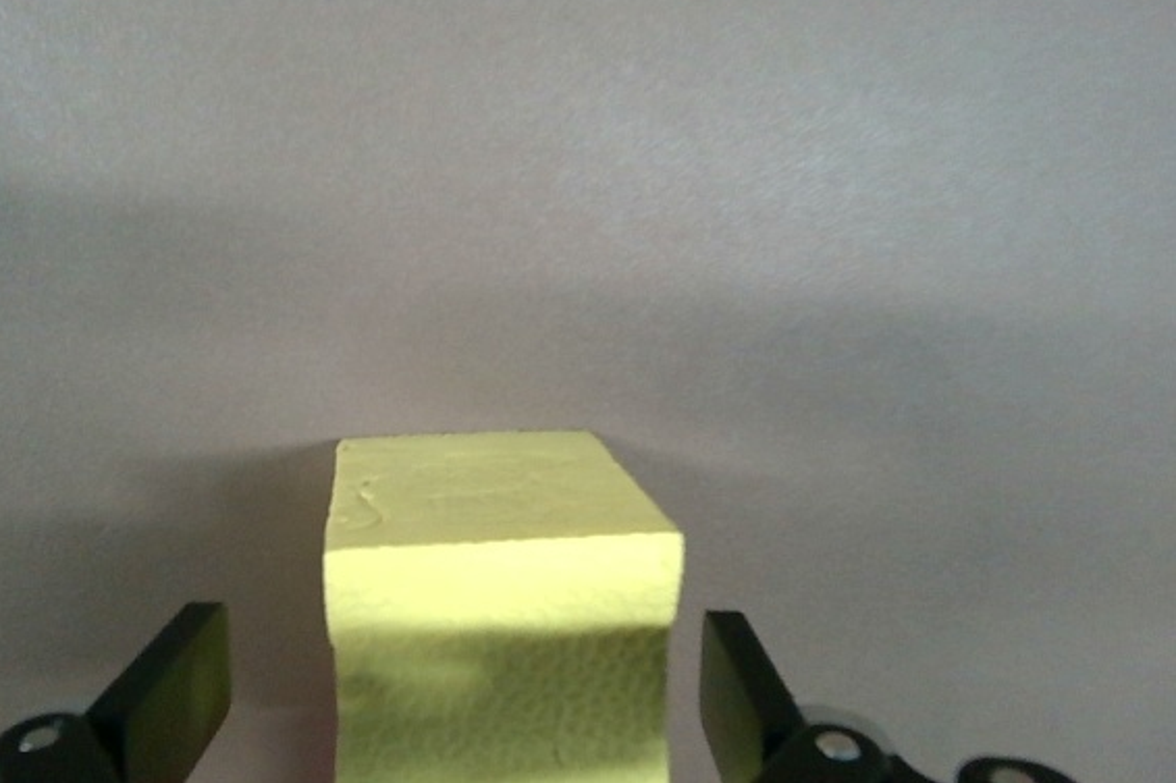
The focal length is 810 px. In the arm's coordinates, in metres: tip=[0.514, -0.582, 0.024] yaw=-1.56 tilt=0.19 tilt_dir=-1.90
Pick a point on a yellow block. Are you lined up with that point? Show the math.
Yellow block: pixel (499, 632)
Where the gripper would land: (467, 651)
Error right in the picture: about 0.002 m
Error up in the picture: about 0.022 m
Picture right, in the arm's axes = (cos(yaw), sin(yaw)) = (cos(-1.56), sin(-1.56)) = (0.011, -1.000)
Picture up, in the arm's axes = (-sin(yaw), cos(yaw)) = (1.000, 0.011)
Move = error right * picture right + error up * picture up = 0.002 * (0.011, -1.000) + 0.022 * (1.000, 0.011) = (0.022, -0.002) m
Target = tip + move = (0.514, -0.582) + (0.022, -0.002) = (0.536, -0.584) m
Length of the move = sqrt(0.022^2 + (-0.002)^2) = 0.022 m
Lined up (within 0.02 m)? 0.022 >= 0.02, so no
